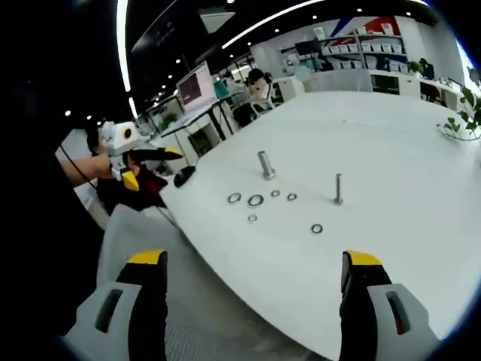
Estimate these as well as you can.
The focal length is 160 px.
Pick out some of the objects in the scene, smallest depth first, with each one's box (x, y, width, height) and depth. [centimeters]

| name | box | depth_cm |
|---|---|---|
| silver metal bolt | [334, 174, 9, 31] | 23.9 |
| silver metal bolt | [258, 151, 18, 29] | 36.4 |
| black computer mouse | [174, 166, 21, 22] | 54.4 |
| computer monitor | [177, 62, 39, 51] | 79.1 |

